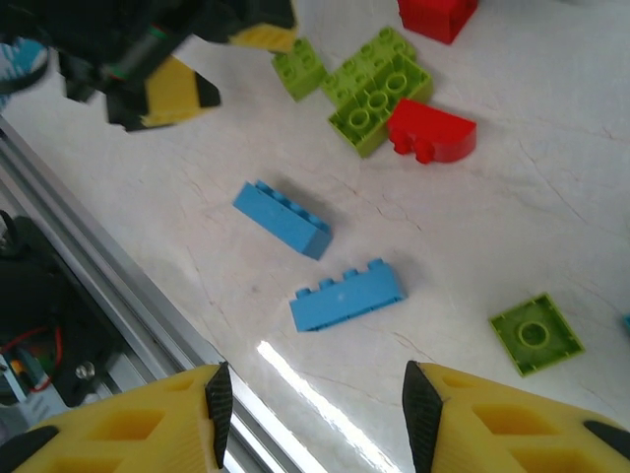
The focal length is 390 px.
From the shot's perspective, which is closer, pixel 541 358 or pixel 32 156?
pixel 541 358

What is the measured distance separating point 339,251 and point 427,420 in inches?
7.30

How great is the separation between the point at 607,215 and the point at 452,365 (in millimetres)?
117

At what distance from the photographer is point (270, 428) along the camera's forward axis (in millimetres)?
253

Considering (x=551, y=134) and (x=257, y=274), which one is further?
(x=257, y=274)

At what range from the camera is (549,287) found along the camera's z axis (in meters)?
0.210

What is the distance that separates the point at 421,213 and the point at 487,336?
8.2cm

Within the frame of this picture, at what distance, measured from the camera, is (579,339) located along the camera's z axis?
7.15 inches

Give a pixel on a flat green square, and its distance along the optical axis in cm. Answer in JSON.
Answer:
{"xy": [534, 334], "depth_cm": 19.2}

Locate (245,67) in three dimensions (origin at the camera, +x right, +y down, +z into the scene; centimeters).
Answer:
(-5.4, -14.3, 32.4)

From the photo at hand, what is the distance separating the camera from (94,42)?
0.548 ft

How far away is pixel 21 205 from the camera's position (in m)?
0.400

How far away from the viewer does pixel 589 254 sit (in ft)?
0.676

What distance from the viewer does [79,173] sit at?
1.231 ft

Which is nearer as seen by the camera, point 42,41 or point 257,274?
point 42,41

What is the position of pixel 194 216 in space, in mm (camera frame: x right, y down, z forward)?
(-93, -17, 311)

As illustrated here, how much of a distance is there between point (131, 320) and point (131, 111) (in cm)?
17.8

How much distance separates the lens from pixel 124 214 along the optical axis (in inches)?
13.43
